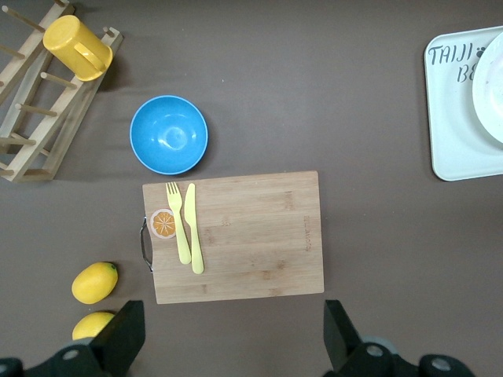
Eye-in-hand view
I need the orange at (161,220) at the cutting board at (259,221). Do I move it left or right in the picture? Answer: Right
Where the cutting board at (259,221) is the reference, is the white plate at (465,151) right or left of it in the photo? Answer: Right
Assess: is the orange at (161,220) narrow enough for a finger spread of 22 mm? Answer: No
